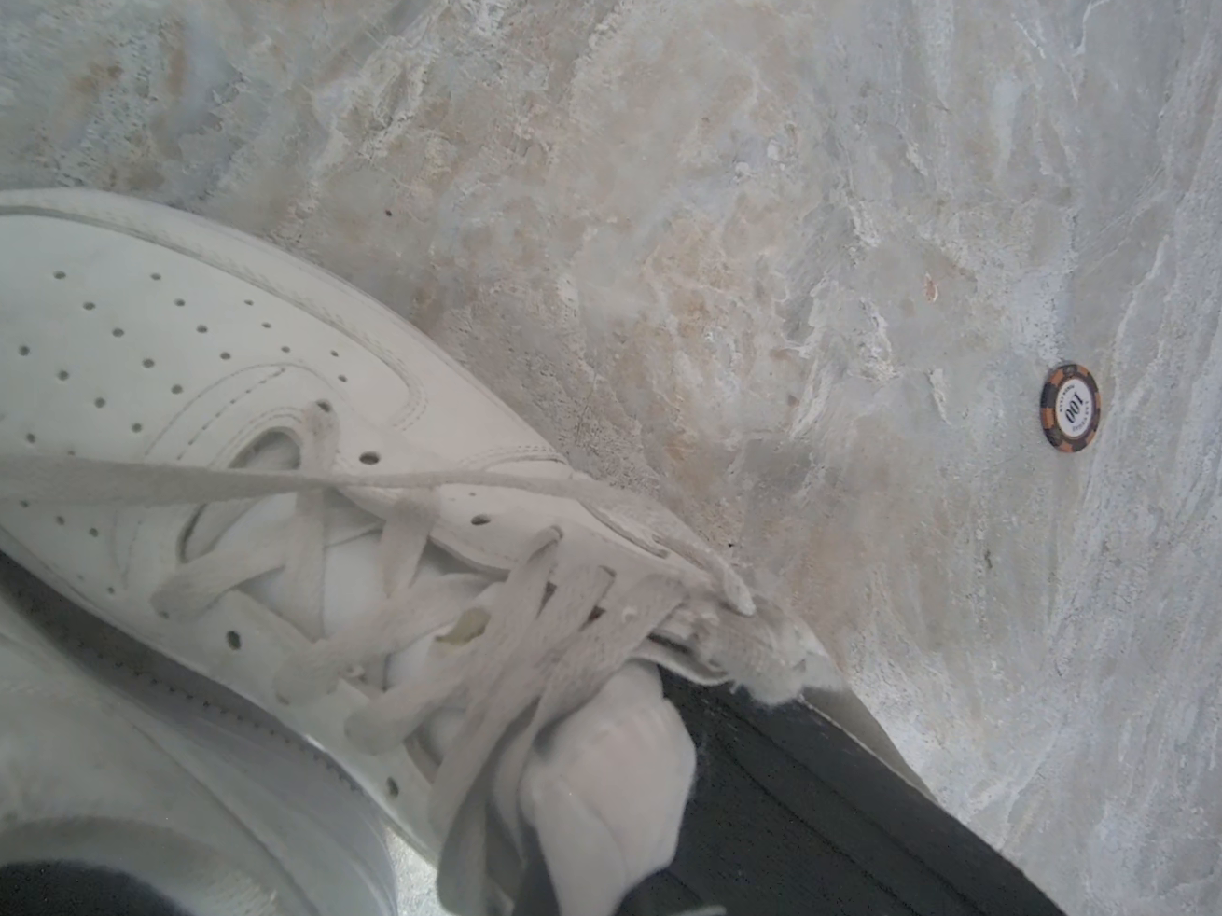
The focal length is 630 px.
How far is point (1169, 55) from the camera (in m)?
0.319
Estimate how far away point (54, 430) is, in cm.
14.0
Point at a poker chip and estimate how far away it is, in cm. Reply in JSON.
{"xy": [1069, 392], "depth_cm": 30.1}
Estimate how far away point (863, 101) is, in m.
0.250
